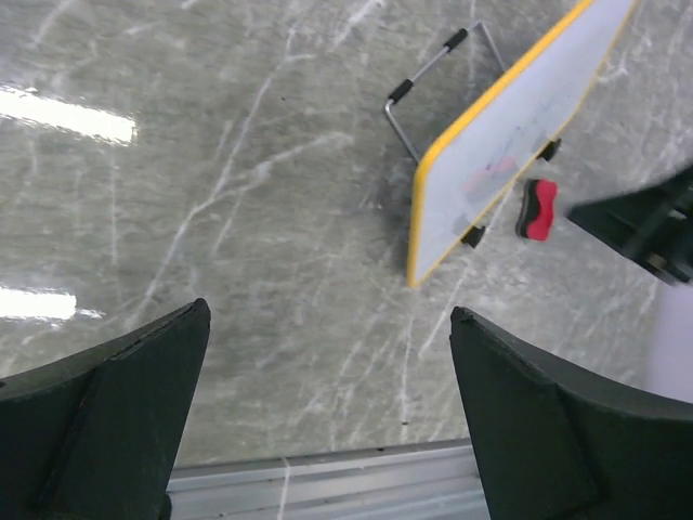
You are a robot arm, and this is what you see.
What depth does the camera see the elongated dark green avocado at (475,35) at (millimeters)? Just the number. not in view
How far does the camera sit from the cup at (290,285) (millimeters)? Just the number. cup not visible
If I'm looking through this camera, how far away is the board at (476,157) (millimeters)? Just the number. 305
